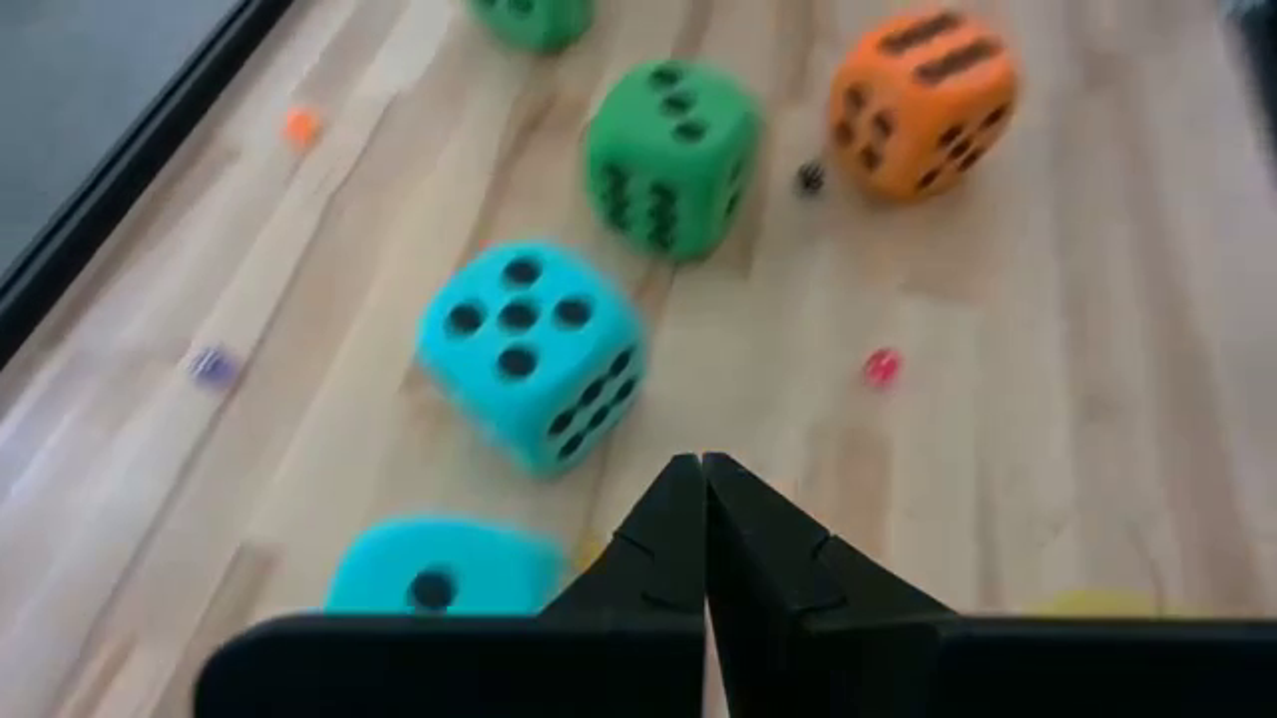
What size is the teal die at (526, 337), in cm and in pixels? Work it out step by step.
Physical span ≈ 10.3 cm
Edge pixels: (460, 271), (613, 423)
Span in the image = √((613 − 460)² + (423 − 271)²) = 216 px
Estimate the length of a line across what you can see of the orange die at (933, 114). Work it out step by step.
Physical span ≈ 9.7 cm
Edge pixels: (859, 43), (978, 156)
Span in the image = √((978 − 859)² + (156 − 43)²) = 164 px
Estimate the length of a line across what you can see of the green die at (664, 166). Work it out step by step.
Physical span ≈ 10.4 cm
Edge pixels: (635, 242), (703, 65)
Span in the image = √((703 − 635)² + (242 − 65)²) = 190 px
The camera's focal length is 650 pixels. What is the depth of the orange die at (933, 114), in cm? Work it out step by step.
Depth = focal length × physical span ÷ span in the image = 650 × 9.7 ÷ 164 = 38.4 cm
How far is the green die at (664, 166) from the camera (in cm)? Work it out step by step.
Depth = focal length × physical span ÷ span in the image = 650 × 10.4 ÷ 190 = 35.6 cm
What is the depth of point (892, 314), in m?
0.371
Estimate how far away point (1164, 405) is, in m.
0.339
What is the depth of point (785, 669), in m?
0.062
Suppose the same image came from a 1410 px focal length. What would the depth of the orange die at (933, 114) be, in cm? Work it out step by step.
Depth = focal length × physical span ÷ span in the image = 1410 × 9.7 ÷ 164 = 83.4 cm
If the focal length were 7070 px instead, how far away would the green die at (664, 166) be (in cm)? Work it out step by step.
Depth = focal length × physical span ÷ span in the image = 7070 × 10.4 ÷ 190 = 387.0 cm
